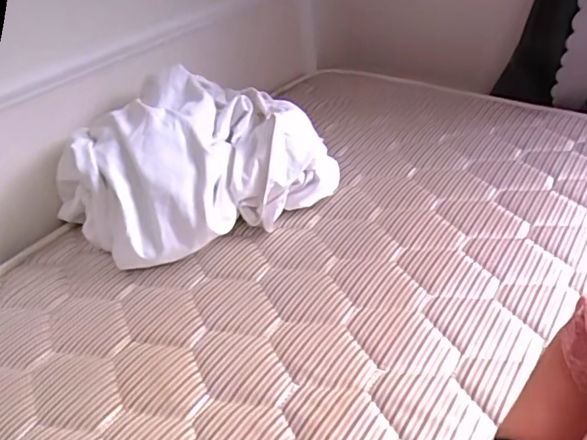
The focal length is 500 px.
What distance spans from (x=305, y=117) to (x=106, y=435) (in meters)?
0.60

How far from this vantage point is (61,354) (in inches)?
27.48

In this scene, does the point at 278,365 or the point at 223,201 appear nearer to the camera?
the point at 278,365

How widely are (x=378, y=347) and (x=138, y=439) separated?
318mm

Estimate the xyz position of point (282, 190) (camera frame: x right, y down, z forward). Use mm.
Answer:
(-18, -48, 826)

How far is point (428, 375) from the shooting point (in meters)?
0.62

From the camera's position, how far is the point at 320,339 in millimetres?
684

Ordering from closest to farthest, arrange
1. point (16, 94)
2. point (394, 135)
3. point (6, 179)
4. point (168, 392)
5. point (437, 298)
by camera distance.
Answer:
1. point (168, 392)
2. point (437, 298)
3. point (6, 179)
4. point (394, 135)
5. point (16, 94)

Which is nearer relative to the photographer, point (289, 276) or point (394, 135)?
point (289, 276)

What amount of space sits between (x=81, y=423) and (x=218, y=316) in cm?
21.9

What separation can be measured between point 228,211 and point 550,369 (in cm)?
53.8

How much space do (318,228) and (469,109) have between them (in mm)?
501

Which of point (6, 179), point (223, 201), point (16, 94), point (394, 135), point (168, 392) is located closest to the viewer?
point (168, 392)

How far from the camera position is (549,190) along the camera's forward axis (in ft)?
2.89

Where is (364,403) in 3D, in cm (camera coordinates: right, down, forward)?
(8.6, 22.1, 60.3)

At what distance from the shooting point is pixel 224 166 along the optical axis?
2.670 feet

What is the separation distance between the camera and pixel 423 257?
2.587 feet

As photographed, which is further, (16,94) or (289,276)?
(16,94)

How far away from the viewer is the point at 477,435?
1.834ft

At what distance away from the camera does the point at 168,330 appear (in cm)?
71.9

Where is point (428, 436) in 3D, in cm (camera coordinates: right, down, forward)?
(14.9, 24.0, 55.4)

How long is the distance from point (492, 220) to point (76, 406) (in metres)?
0.68

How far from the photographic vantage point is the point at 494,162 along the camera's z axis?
95.9cm
